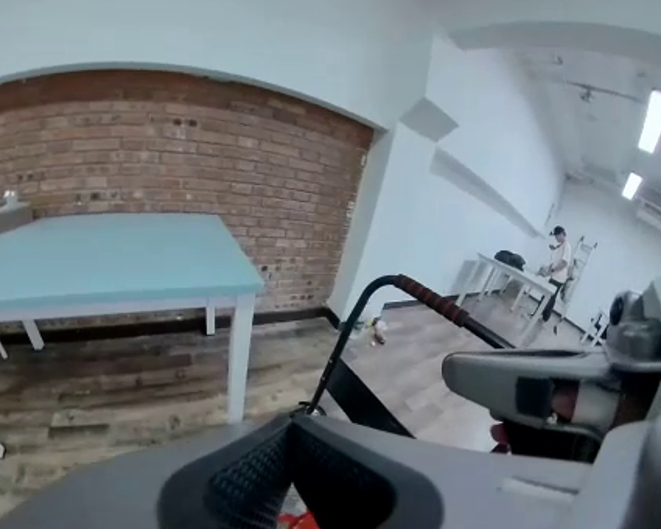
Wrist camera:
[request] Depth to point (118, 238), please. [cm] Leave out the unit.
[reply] 58.8
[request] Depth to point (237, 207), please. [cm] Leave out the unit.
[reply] 119.5
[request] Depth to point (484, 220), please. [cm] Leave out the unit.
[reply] 279.4
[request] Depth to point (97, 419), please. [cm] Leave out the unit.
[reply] 55.2
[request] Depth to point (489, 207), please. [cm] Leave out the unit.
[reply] 274.5
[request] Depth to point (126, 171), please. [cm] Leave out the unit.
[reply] 81.5
